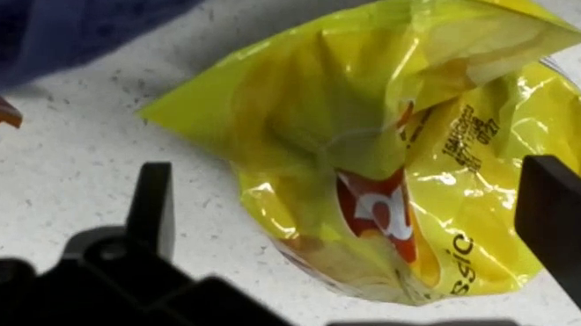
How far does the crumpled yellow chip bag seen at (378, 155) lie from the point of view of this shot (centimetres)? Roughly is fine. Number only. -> 19
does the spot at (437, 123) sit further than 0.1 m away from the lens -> yes
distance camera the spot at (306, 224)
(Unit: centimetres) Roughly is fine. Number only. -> 22
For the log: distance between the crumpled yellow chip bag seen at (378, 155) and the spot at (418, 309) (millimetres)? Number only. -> 140
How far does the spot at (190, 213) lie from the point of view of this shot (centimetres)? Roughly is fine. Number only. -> 26
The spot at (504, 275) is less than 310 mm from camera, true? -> yes
